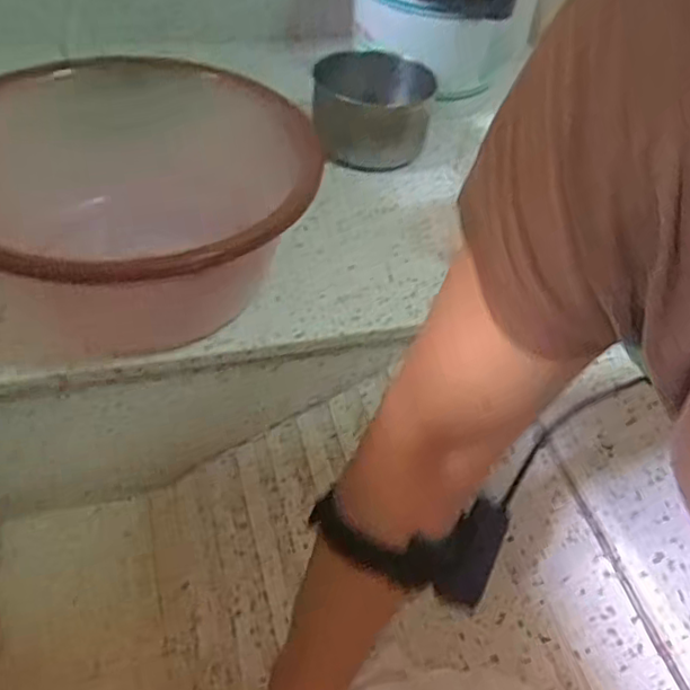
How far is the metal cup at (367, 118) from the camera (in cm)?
79.8
